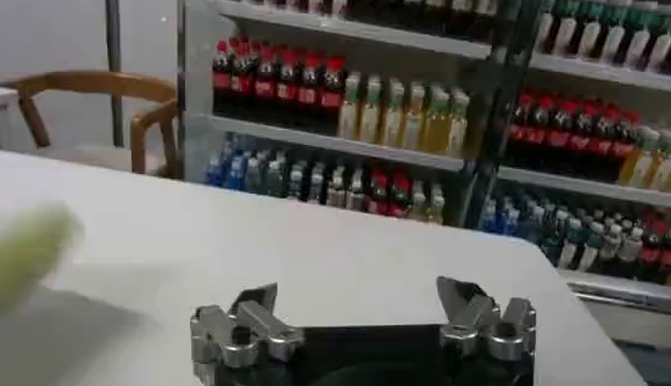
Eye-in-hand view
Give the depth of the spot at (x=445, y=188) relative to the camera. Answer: I'd estimate 149.2 centimetres.
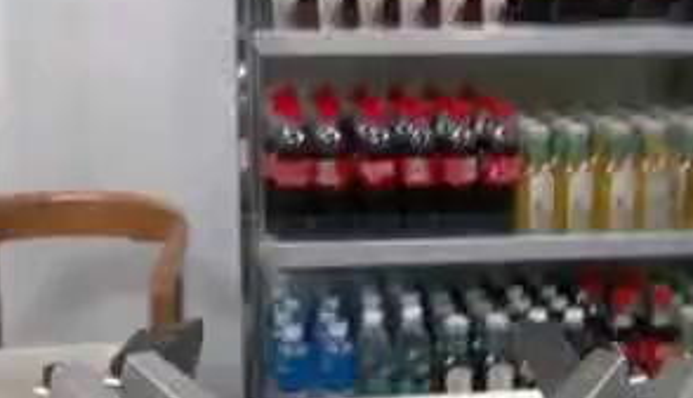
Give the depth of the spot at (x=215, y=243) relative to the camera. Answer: I'd estimate 187.9 centimetres.
